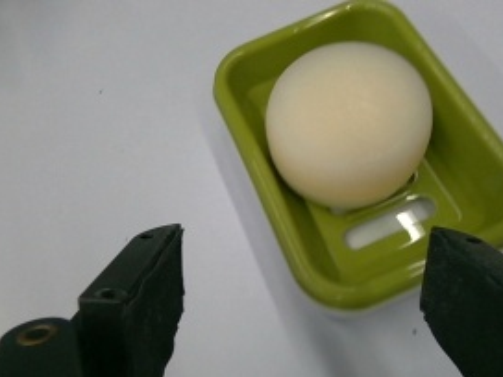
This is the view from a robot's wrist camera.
Find the dish. Give the pixel, then the depth in centimetres. (233, 84), 18.7 cm
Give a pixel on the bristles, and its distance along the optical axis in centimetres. bristles not visible
